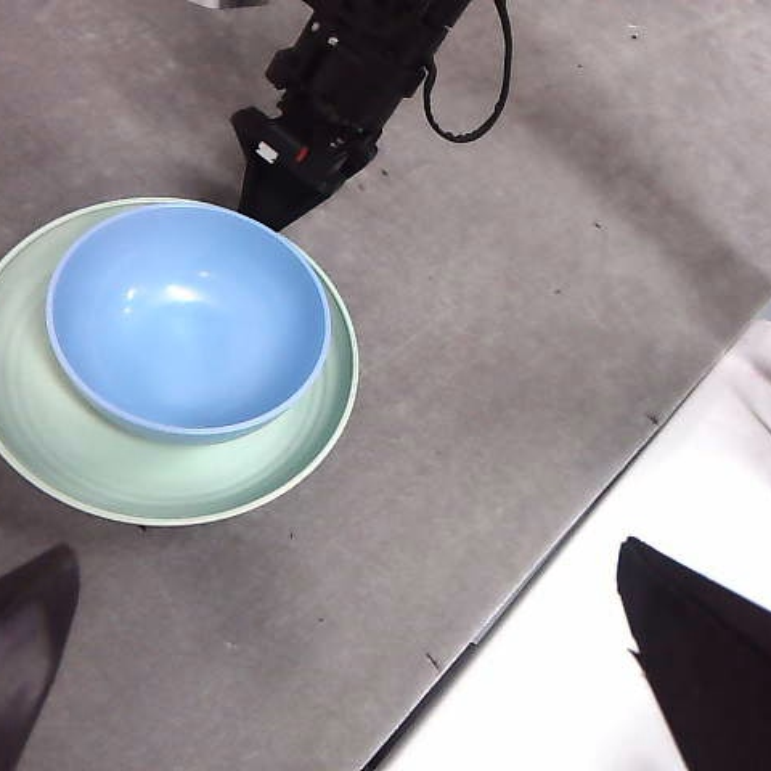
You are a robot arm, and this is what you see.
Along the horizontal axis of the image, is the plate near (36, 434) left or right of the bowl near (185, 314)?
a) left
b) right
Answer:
a) left
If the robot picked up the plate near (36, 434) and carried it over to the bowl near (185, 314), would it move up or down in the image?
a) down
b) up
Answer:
b) up
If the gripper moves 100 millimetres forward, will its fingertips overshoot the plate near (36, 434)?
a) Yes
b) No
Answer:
b) No
